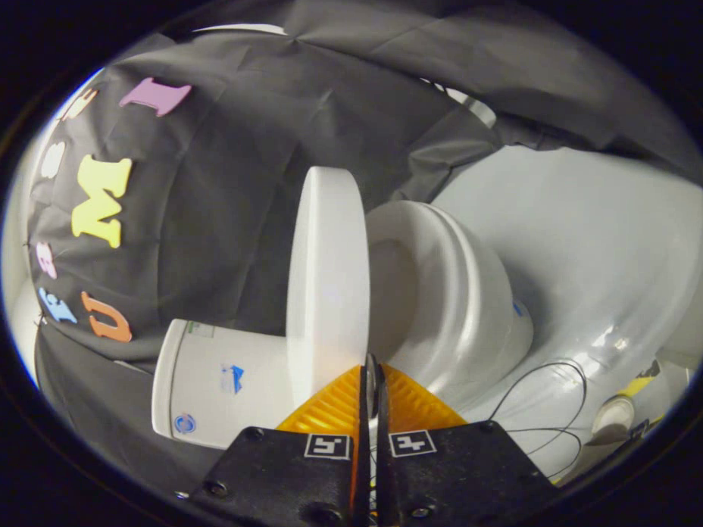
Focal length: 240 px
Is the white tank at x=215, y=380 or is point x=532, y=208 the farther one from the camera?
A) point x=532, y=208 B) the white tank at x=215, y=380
A
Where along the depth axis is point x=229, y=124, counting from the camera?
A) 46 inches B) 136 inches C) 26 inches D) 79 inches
C
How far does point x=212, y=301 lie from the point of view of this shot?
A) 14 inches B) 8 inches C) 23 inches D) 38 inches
D
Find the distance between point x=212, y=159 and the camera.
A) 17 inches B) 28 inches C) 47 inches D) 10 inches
B
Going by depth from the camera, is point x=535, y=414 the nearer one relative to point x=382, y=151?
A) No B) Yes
B
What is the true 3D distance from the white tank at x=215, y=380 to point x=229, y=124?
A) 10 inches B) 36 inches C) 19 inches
B
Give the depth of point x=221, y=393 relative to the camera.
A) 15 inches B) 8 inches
A
